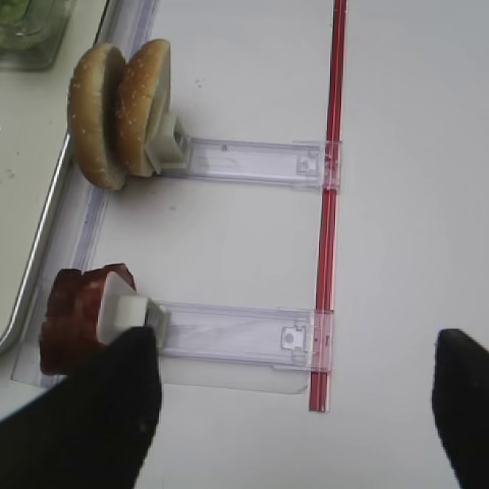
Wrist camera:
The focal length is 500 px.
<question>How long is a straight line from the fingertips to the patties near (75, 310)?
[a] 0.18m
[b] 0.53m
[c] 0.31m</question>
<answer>[a] 0.18m</answer>
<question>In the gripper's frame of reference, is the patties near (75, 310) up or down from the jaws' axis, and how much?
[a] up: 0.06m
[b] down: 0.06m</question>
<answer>[b] down: 0.06m</answer>
